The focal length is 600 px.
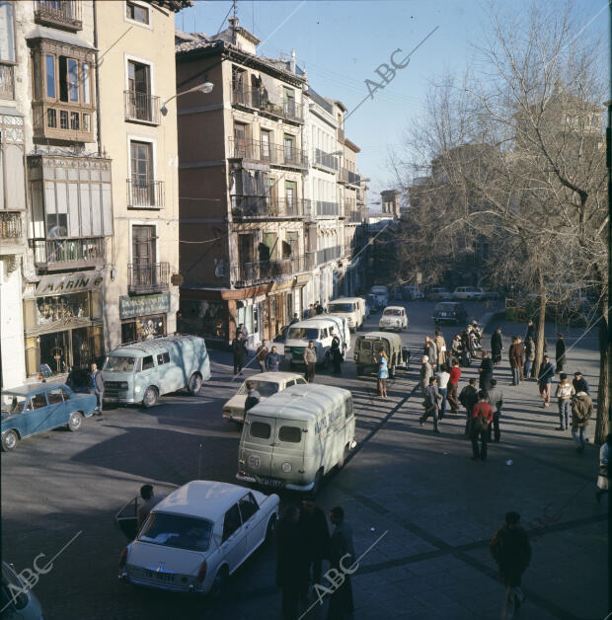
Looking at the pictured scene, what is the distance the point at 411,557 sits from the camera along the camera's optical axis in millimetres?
9414

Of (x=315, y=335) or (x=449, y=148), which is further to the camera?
(x=315, y=335)

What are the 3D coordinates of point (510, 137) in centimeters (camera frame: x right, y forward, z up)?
(619, 1819, 520)

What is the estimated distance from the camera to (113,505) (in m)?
11.5

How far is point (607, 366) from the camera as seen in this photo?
14688 mm

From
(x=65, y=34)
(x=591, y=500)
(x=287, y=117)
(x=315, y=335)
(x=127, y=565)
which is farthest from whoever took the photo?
(x=287, y=117)

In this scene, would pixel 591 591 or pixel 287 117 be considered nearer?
pixel 591 591

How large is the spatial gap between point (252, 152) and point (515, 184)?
16.9 m

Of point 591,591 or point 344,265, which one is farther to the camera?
point 344,265

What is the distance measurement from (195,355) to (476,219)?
1135 centimetres

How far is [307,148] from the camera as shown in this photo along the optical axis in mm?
39562

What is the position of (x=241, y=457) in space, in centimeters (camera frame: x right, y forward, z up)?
(-130, 1215, -298)

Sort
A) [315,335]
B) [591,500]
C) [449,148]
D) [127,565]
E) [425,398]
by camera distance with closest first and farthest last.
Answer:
[127,565]
[591,500]
[425,398]
[449,148]
[315,335]

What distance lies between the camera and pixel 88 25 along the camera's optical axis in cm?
508

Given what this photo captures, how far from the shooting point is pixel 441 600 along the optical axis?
812cm

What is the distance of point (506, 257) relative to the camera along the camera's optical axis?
22.1 m

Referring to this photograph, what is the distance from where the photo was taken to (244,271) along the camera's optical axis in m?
31.2

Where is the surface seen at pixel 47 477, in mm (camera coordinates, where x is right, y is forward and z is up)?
(-5575, 13000, -3613)

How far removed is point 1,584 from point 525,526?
830 cm

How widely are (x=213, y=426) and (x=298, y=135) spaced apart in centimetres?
2472

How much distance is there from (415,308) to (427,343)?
30215 millimetres

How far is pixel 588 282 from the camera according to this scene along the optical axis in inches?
541

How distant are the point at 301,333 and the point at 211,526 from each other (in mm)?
18613
